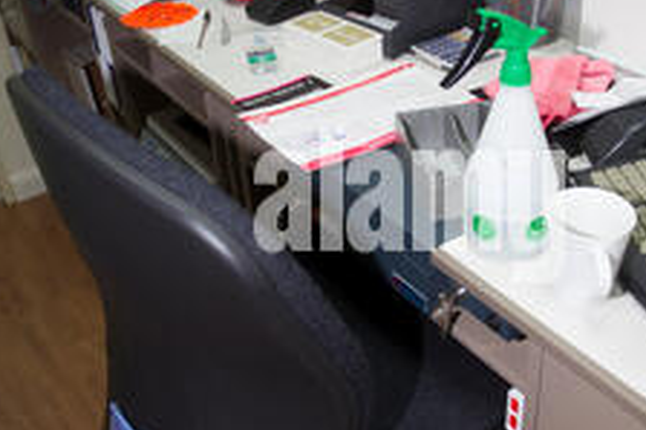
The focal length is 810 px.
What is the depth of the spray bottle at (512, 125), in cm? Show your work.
Opposite edges: (510, 16), (510, 259)
Physical span ≈ 26.9 cm
Span in the image = 259 - 16 = 243 px
Distance = focal length × physical span / span in the image = 810 × 26.9 / 243 = 89.7 cm
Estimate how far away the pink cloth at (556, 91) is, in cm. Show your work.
Opposite edges: (481, 94), (614, 70)
Physical span ≈ 20.4 cm
Span in the image = √((614 - 481)² + (94 - 70)²) = 135 px
Distance = focal length × physical span / span in the image = 810 × 20.4 / 135 = 122.4 cm
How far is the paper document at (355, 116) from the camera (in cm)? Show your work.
Opposite edges: (269, 149), (466, 81)
Physical span ≈ 32.3 cm
Span in the image = √((466 - 269)² + (149 - 81)²) = 208 px
Distance = focal length × physical span / span in the image = 810 × 32.3 / 208 = 125.8 cm
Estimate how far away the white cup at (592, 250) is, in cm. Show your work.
Opposite edges: (594, 187), (594, 299)
Physical span ≈ 12.2 cm
Span in the image = 299 - 187 = 112 px
Distance = focal length × physical span / span in the image = 810 × 12.2 / 112 = 88.2 cm
